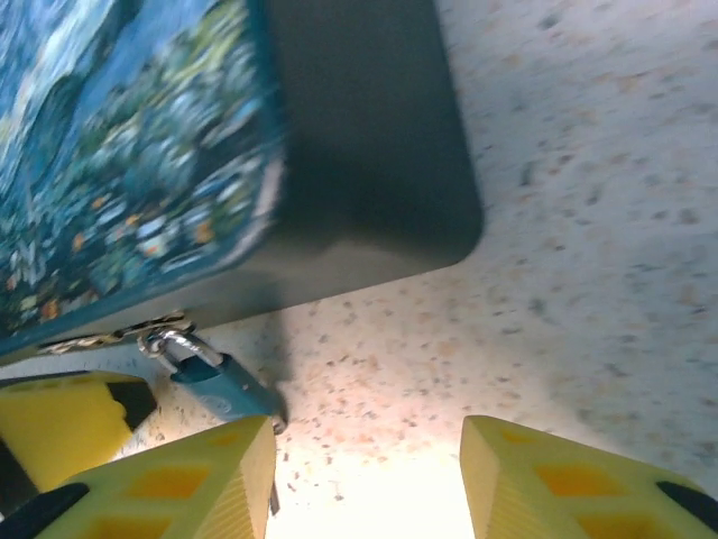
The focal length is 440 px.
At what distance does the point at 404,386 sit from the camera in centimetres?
12.6

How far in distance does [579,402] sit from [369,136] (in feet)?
0.255

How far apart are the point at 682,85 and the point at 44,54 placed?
13.0cm

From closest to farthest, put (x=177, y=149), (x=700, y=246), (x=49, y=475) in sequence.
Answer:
(x=177, y=149) → (x=700, y=246) → (x=49, y=475)

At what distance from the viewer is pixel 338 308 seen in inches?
5.51

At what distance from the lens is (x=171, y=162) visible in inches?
2.47

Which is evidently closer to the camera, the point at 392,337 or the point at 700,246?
the point at 700,246

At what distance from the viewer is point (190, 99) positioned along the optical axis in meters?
0.060

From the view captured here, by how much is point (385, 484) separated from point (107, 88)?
0.394ft

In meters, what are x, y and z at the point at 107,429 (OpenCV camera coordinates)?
(-0.106, 0.065, 0.181)

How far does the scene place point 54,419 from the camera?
0.175 metres

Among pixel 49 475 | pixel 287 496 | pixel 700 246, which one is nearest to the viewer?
pixel 700 246

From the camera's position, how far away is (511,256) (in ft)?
0.358

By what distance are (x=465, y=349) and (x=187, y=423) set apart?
13.1 centimetres

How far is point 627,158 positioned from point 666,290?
29mm

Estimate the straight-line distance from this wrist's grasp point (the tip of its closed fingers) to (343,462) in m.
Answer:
0.052

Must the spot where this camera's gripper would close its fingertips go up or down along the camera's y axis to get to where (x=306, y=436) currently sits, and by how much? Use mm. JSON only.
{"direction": "down", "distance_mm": 20}

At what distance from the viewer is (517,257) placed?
0.108 m

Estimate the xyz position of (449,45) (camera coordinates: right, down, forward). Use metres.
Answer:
(0.024, -0.062, 0.118)

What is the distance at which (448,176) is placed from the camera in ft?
0.313

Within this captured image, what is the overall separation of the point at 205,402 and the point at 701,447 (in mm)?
126

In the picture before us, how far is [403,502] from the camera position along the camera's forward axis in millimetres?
126

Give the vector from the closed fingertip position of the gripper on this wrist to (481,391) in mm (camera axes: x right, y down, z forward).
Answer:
(30, -4, 20)

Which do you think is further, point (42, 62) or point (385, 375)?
point (385, 375)

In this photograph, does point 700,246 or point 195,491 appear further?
point 700,246

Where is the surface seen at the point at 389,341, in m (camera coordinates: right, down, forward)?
(0.009, 0.020, 0.129)

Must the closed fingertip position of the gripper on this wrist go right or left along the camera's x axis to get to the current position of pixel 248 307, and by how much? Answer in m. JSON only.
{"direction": "left", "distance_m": 0.033}
